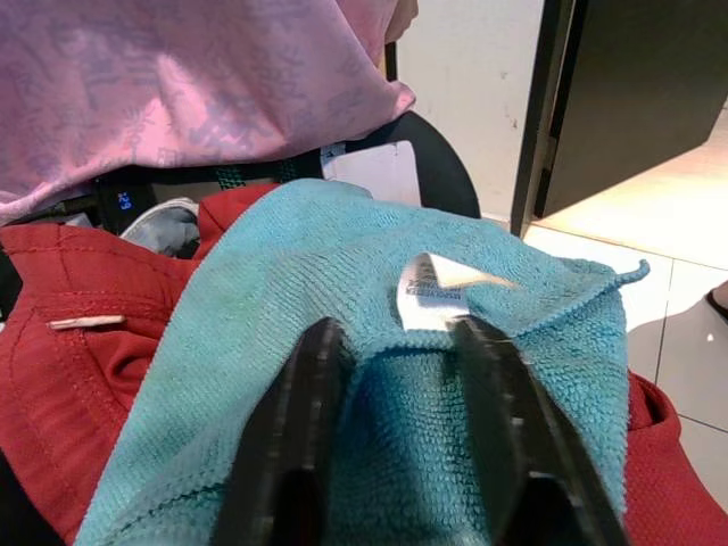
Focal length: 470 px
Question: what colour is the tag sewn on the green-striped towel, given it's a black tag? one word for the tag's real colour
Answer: White

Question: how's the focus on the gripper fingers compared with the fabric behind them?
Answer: fingers blurry, fabric sharper

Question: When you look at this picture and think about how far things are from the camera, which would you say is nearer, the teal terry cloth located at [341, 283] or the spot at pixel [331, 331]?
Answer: the spot at pixel [331, 331]

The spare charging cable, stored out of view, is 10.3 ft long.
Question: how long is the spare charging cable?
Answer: 10.3 ft

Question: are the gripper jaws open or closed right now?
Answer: The jaws are open, with a gap between them.

